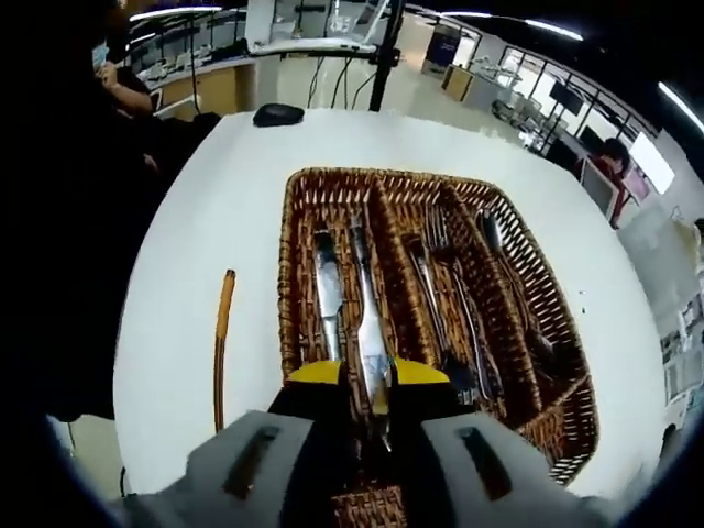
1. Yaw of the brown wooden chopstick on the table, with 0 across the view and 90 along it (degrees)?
87
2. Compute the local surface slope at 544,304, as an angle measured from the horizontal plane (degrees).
88
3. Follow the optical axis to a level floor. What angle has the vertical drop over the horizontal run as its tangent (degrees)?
57
